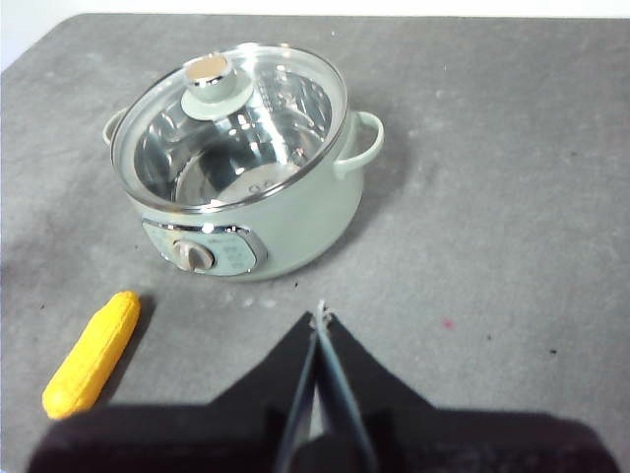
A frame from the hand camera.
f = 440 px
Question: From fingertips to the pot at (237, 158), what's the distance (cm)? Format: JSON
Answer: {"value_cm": 44.6}

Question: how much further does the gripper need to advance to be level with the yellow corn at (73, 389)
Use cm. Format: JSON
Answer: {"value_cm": 21.4}

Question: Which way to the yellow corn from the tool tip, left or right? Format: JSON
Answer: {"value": "left"}

